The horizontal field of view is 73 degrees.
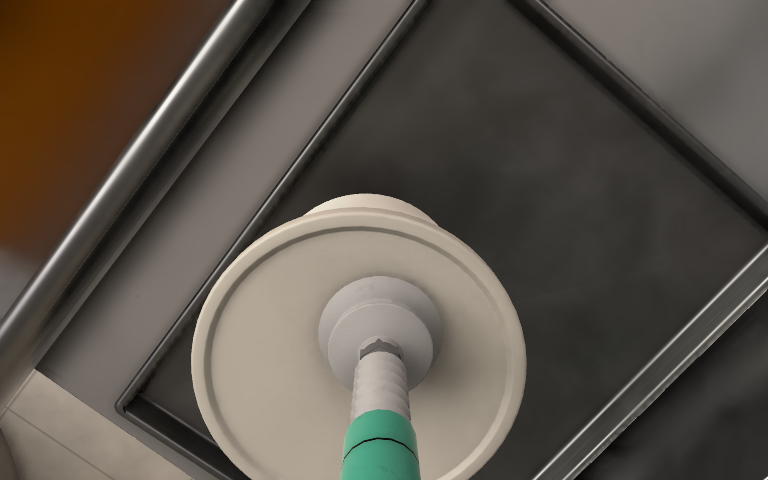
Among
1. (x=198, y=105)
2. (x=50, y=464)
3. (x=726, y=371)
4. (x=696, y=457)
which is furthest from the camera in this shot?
(x=50, y=464)

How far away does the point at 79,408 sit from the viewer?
138.5 cm

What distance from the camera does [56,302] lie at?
0.34m

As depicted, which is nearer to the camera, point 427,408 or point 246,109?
point 427,408

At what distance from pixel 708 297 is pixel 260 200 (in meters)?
0.35

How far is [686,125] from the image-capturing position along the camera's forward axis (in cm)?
37.2

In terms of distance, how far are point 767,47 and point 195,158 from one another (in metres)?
0.41

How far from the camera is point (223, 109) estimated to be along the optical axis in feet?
1.16

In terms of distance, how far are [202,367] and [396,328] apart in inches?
2.98

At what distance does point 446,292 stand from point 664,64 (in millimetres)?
285

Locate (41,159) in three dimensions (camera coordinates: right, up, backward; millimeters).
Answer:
(-244, 57, -370)

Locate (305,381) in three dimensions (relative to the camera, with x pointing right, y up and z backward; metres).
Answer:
(-0.029, -0.053, -0.194)

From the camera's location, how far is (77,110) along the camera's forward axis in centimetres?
36.2

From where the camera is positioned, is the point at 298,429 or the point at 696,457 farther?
the point at 696,457

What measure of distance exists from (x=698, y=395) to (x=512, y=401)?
264 mm

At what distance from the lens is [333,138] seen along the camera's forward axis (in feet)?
1.22

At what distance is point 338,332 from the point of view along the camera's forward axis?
172mm

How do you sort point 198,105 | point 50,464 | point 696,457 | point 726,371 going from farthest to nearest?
point 50,464 → point 726,371 → point 696,457 → point 198,105

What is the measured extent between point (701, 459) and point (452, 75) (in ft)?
1.01

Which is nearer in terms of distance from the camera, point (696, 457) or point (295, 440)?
point (295, 440)

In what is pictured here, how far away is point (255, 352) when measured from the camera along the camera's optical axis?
0.19 meters

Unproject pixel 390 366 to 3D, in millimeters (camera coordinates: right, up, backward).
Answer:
(2, -37, -152)

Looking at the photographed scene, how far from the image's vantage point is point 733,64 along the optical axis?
0.36 meters
